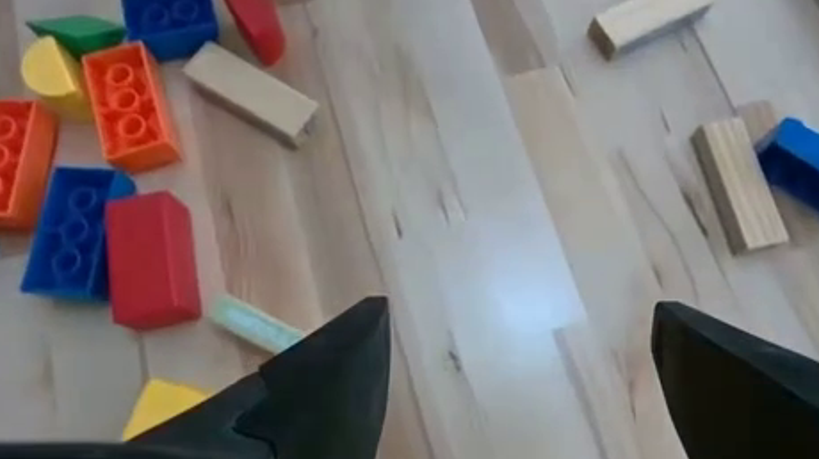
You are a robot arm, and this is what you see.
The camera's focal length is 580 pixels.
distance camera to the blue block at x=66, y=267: 0.278 meters
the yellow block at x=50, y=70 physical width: 0.026 meters
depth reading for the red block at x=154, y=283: 0.265 meters
